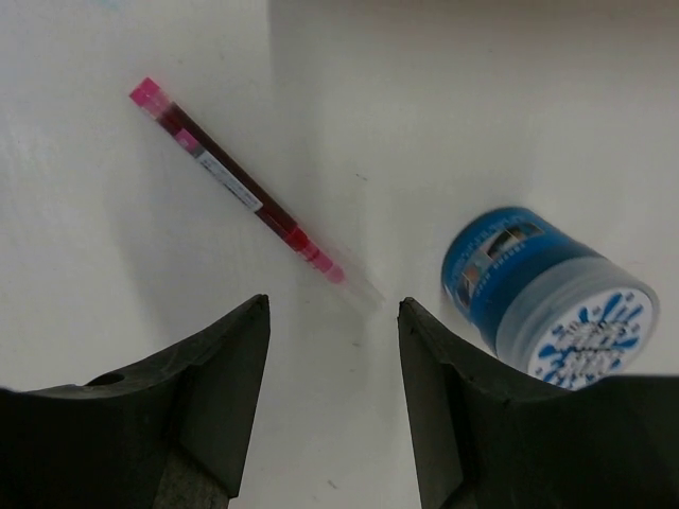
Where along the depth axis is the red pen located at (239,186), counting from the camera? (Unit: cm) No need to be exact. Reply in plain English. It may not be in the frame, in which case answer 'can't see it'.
Looks like 16 centimeters.
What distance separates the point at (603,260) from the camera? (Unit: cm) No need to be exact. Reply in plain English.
Looks like 17 centimeters.
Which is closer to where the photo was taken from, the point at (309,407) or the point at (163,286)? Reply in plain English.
The nearer one is the point at (163,286).
